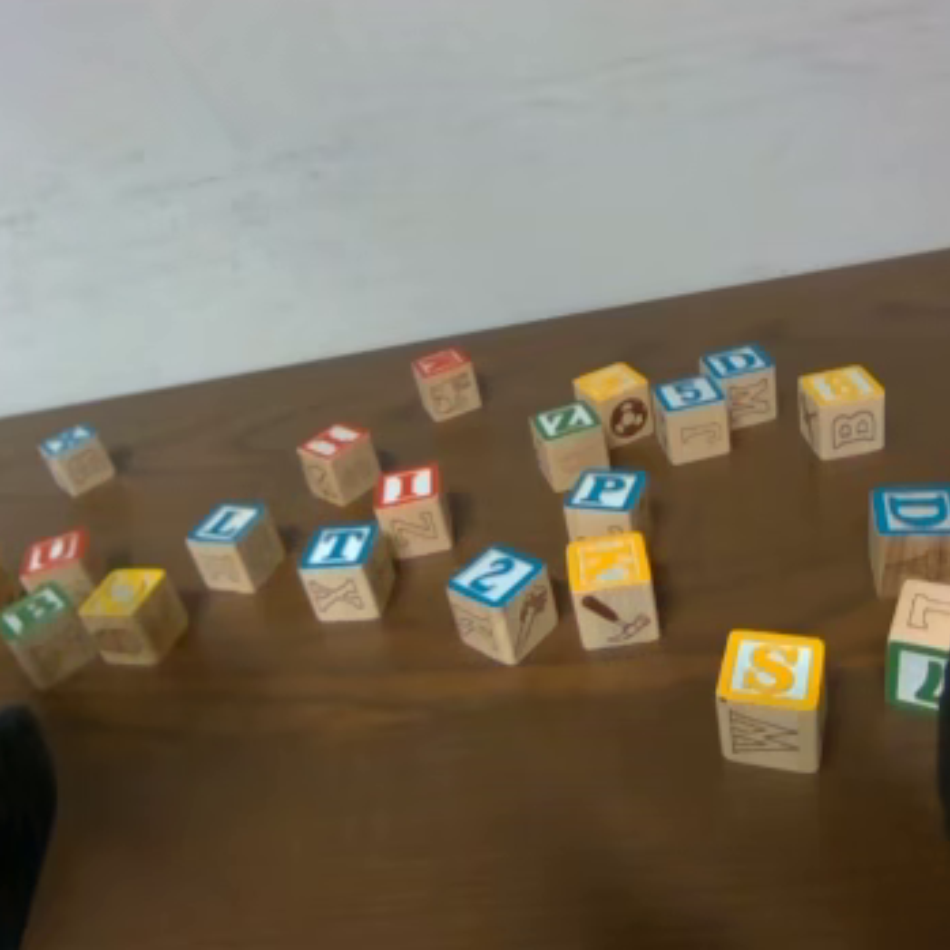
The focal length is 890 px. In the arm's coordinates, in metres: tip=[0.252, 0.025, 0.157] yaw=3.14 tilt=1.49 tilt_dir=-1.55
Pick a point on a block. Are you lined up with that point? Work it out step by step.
Block: pixel (502, 592)
Where the gripper would land if lowered straight down: below the picture
Offset right in the picture ≈ -0.023 m
Offset up in the picture ≈ 0.199 m
Picture right, in the arm's axes = (cos(yaw), sin(yaw)) = (cos(3.14), sin(3.14)) = (-1.000, 0.002)
Picture up, in the arm's axes = (-sin(yaw), cos(yaw)) = (-0.002, -1.000)
Move = offset right × picture right + offset up × picture up = -0.023 × (-1.000, 0.002) + 0.199 × (-0.002, -1.000) = (0.023, -0.199) m
Target = tip + move = (0.252, 0.025) + (0.023, -0.199) = (0.275, -0.174) m
Length of the move = √(0.023² + (-0.199)²) = 0.200 m
Lined up (within 0.02 m)? 0.200 ≥ 0.02, so no
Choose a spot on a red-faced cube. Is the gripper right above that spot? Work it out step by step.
Red-faced cube: pixel (412, 510)
Where the gripper would land if lowered straight down: below the picture
Offset right in the picture ≈ -0.064 m
Offset up in the picture ≈ 0.272 m
Picture right, in the arm's axes = (cos(yaw), sin(yaw)) = (cos(3.14), sin(3.14)) = (-1.000, 0.002)
Picture up, in the arm's axes = (-sin(yaw), cos(yaw)) = (-0.002, -1.000)
Move = offset right × picture right + offset up × picture up = -0.064 × (-1.000, 0.002) + 0.272 × (-0.002, -1.000) = (0.063, -0.272) m
Target = tip + move = (0.252, 0.025) + (0.063, -0.272) = (0.315, -0.247) m
Length of the move = √(0.063² + (-0.272)²) = 0.279 m
Lined up (within 0.02 m)? 0.279 ≥ 0.02, so no
